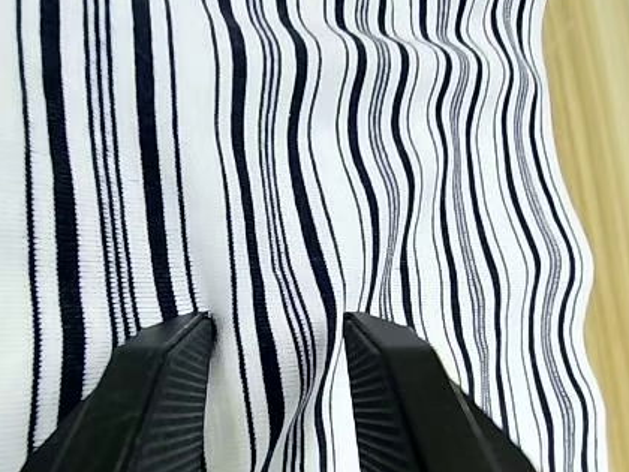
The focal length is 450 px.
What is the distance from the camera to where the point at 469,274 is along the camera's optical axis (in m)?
0.154

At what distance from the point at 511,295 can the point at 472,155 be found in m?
0.051

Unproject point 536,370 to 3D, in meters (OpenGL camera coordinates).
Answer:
(0.080, -0.049, -0.164)

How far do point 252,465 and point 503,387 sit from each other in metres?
0.100

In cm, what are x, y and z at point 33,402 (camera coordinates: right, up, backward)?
(-5.3, -3.1, -7.9)

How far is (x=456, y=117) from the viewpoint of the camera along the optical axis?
16.4 cm

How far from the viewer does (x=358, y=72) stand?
142 millimetres

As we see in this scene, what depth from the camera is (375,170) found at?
0.139m

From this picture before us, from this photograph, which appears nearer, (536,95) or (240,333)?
(240,333)

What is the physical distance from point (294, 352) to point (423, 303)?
5.2 cm

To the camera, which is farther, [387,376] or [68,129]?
[68,129]

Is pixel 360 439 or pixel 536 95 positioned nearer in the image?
pixel 360 439

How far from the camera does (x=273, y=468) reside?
0.098 metres

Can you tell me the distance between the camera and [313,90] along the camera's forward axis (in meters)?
0.133

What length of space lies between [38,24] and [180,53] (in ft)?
0.098

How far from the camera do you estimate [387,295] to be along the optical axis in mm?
131

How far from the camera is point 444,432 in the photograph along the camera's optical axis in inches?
2.26

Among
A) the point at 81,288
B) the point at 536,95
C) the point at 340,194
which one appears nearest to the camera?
the point at 81,288

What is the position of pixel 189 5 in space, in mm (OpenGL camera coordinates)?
(-31, 56, -118)

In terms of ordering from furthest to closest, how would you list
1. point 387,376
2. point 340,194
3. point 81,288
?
point 340,194 > point 81,288 > point 387,376

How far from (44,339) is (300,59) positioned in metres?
0.096

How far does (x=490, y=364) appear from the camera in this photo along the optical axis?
0.508ft

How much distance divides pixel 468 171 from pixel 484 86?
0.110 feet
